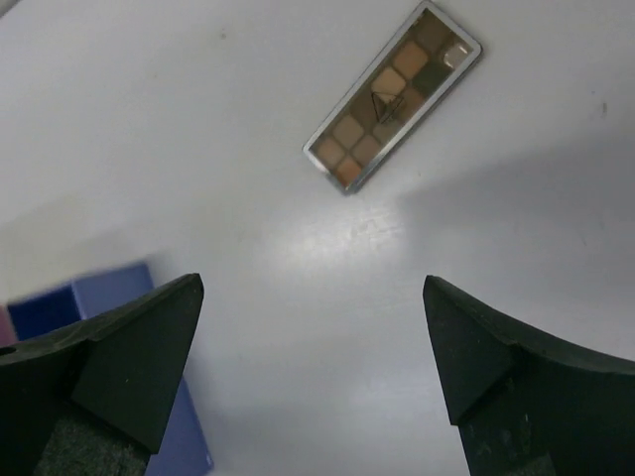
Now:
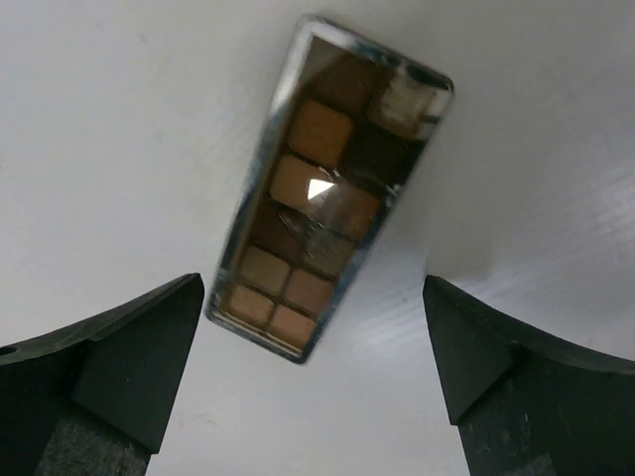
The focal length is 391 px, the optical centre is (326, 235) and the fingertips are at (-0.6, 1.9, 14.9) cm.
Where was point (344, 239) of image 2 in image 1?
[398, 121]
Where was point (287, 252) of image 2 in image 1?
[366, 123]
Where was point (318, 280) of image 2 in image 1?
[376, 144]
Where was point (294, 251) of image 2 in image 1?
[370, 123]
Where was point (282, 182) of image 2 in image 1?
[380, 81]
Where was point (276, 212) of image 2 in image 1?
[370, 97]
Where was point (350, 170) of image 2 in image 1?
[417, 82]
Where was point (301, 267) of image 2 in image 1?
[370, 134]
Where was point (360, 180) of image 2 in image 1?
[420, 89]
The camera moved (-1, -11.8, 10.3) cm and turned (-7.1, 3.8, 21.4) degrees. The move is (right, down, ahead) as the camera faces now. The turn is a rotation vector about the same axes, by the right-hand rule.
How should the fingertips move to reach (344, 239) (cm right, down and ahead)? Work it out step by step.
Same point in image 1: (398, 121)
Lens distortion: small
Without the rotation = (398, 121) rotated by (7.1, -3.8, -21.4) degrees = (317, 53)
Parallax in y = 53 - 239 = -186 px
Pixels from centre = 53 - 235 = -182 px
Depth = (focal length × move down - pixels from centre × move ahead) / parallax = (391 × (-11.8) - (-182) × 10.3) / (-186) = (-4613.8 - (-1874.6)) / (-186) = -2739.2 / (-186) = 14.7 cm
Right of the camera = (x - centre x) × depth / focal length = (344 - 326) × 14.7 / 391 = 0.7 cm
Down from the camera = (y - centre y) × depth / focal length = (239 - 235) × 14.7 / 391 = 0.2 cm
From the fingertips = (right, down, depth) - fingertips = (0.7, 0.2, 14.7) - (-0.6, 1.9, 14.9) = (1.3, -1.7, -0.2) cm
Between the fingers? maybe
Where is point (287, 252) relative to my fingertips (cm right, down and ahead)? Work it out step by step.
Same point in image 1: (366, 123)
Lens distortion: small
Without the rotation = (366, 123) rotated by (7.1, -3.8, -21.4) degrees = (287, 67)
Parallax in y = 67 - 252 = -185 px
Pixels from centre = 67 - 235 = -168 px
Depth = (focal length × move down - pixels from centre × move ahead) / parallax = (391 × (-11.8) - (-168) × 10.3) / (-185) = (-4613.8 - (-1730.4)) / (-185) = -2883.4 / (-185) = 15.6 cm
Right of the camera = (x - centre x) × depth / focal length = (287 - 326) × 15.6 / 391 = -1.6 cm
Down from the camera = (y - centre y) × depth / focal length = (252 - 235) × 15.6 / 391 = 0.7 cm
From the fingertips = (right, down, depth) - fingertips = (-1.6, 0.7, 15.6) - (-0.6, 1.9, 14.9) = (-1.0, -1.2, 0.7) cm
Between the fingers? maybe
